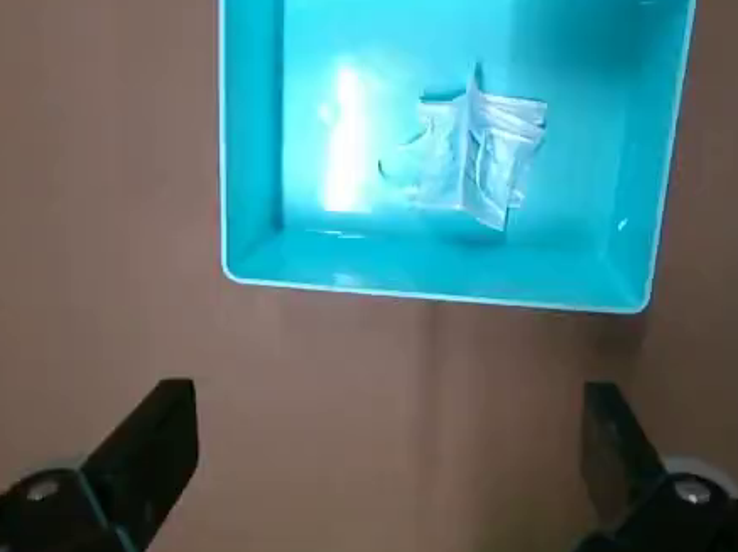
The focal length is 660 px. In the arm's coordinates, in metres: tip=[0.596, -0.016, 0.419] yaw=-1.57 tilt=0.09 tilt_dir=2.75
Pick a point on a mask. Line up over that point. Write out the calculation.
Mask: at (468, 154)
Spot straight below the gripper: (443, 138)
Offset right in the picture ≈ 0.022 m
Offset up in the picture ≈ -0.013 m
Picture right, in the arm's axes = (cos(yaw), sin(yaw)) = (cos(-1.57), sin(-1.57)) = (0.001, -1.000)
Picture up, in the arm's axes = (-sin(yaw), cos(yaw)) = (1.000, 0.001)
Move = offset right * picture right + offset up * picture up = 0.022 * (0.001, -1.000) + (-0.013) * (1.000, 0.001) = (-0.013, -0.022) m
New position = tip + move = (0.596, -0.016) + (-0.013, -0.022) = (0.583, -0.038) m
Distance to move = sqrt((-0.013)^2 + (-0.022)^2) = 0.026 m
Lined up before the move (within 0.02 m)? 0.026 >= 0.02, so no
